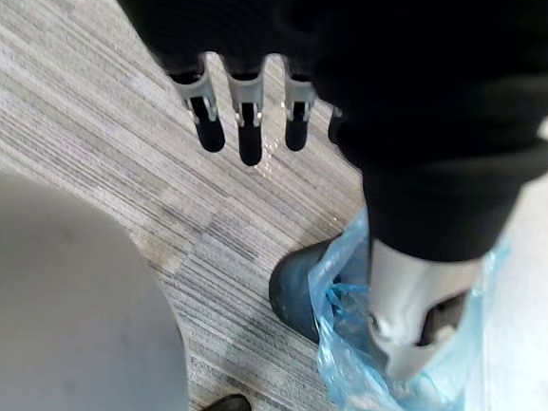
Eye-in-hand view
Input: what depth is point (203, 260) at
Roughly is fine. Tell me briefly.
Output: It's about 560 millimeters away.
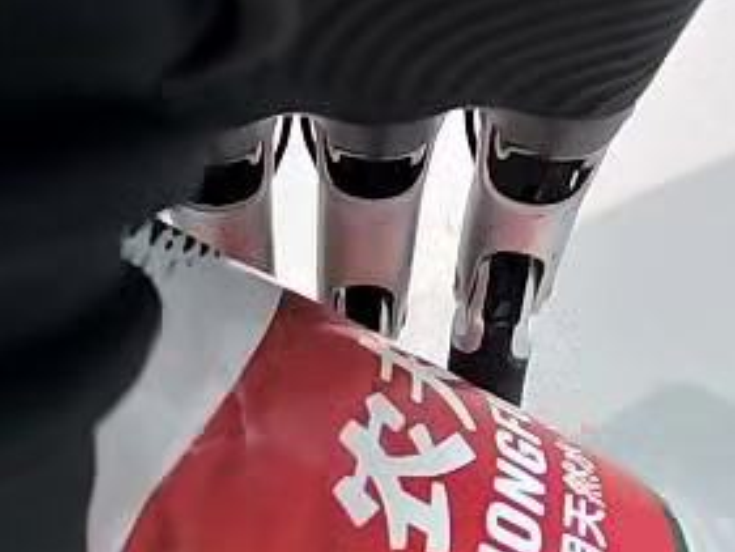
Input: what depth is point (532, 500) at
Roughly is fine. Tell me briefly.
Output: It's about 86 millimeters away.
